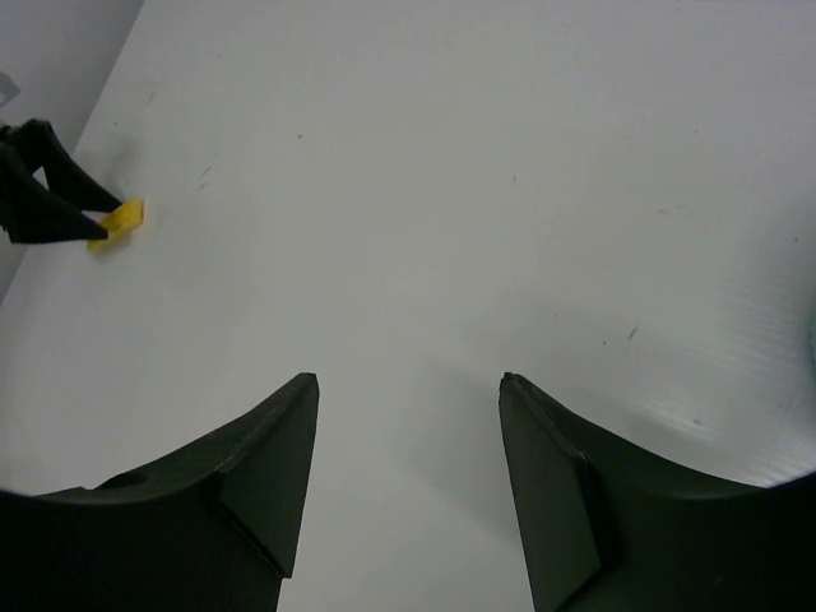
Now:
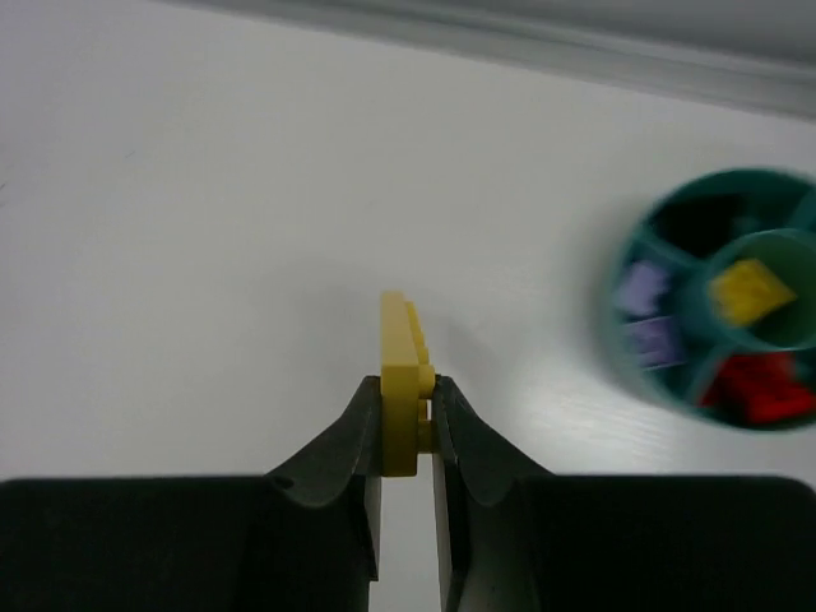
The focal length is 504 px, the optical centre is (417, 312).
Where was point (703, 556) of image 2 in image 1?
on the gripper
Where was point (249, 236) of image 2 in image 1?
[373, 218]
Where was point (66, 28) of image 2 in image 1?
[268, 42]
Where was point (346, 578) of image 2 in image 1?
on the gripper
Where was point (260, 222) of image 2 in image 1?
[386, 204]
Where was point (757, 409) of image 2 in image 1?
out of view
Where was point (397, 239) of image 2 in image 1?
[523, 223]
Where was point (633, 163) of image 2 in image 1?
out of view
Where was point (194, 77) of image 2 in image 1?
[354, 68]
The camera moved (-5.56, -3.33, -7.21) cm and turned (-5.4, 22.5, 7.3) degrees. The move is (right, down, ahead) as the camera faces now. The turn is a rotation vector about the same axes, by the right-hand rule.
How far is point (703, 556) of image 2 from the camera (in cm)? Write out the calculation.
Match in image 1: it moves with the camera, so can't triangulate
Depth ≈ 3.1 cm
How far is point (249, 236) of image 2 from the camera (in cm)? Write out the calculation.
Match in image 1: (373, 218)
Lens distortion: small
With the camera's turn undone = (373, 218) rotated by (5.4, -22.5, -7.3) degrees = (134, 173)
Disparity in x = 134 − 249 = -115 px
Pixels from centre = 134 − 417 = -283 px
Depth = (focal length × move right − pixels from centre × move ahead) ÷ disparity = (504 × (-5.56) − (-283) × (-7.21)) ÷ (-115) = (-2802.24 − 2040.43) ÷ (-115) = -4842.67 ÷ (-115) = 42.1 cm
